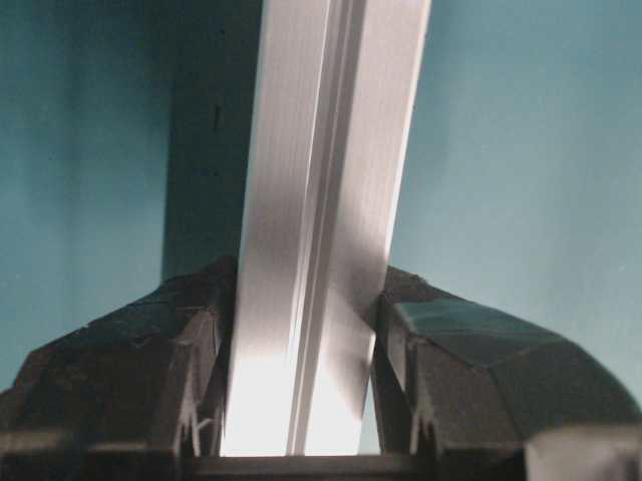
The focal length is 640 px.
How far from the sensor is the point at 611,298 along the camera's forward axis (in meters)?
0.20

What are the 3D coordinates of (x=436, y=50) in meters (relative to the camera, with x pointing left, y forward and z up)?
(-0.035, 0.177, 0.052)

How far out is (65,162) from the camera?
0.599ft

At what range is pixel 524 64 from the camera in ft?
0.59

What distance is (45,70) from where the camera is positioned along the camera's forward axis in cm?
17.6

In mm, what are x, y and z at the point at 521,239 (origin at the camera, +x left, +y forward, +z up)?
(-64, 193, -1)

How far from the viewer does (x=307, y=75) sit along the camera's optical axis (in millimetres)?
114

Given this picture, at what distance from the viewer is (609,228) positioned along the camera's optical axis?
0.19 m

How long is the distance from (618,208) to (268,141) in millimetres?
126

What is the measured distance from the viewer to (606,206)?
0.19 metres

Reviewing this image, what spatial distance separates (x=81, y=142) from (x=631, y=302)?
0.17m

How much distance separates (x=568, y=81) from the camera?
0.18 m

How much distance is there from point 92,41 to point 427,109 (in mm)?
95

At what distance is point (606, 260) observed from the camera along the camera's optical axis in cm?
19.5

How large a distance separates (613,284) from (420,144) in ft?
0.25

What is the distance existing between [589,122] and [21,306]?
178 millimetres

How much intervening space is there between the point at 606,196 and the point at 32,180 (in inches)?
6.65

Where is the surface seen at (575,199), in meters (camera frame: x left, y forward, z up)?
(-0.079, 0.190, 0.011)
